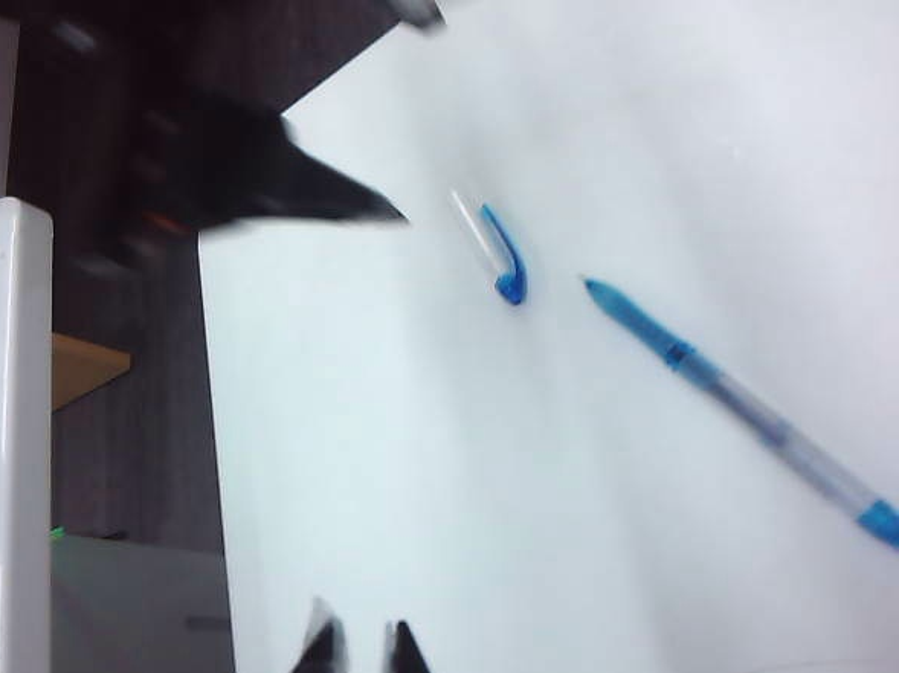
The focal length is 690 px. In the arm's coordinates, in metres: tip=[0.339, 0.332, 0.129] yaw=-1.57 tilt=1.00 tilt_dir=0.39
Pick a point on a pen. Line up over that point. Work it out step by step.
Pen: at (812, 464)
Going straight down, the gripper lands at: (651, 630)
Gap right in the picture ≈ 0.054 m
Gap up in the picture ≈ 0.050 m
Picture right, in the arm's axes = (cos(yaw), sin(yaw)) = (cos(-1.57), sin(-1.57)) = (0.001, -1.000)
Picture up, in the arm's axes = (-sin(yaw), cos(yaw)) = (1.000, 0.001)
Move = gap right × picture right + gap up × picture up = 0.054 × (0.001, -1.000) + 0.050 × (1.000, 0.001) = (0.050, -0.054) m
New position = tip + move = (0.339, 0.332) + (0.050, -0.054) = (0.389, 0.278) m
Length of the move = √(0.050² + (-0.054)²) = 0.074 m
Already lined up (within 0.02 m)? 0.074 ≥ 0.02, so no
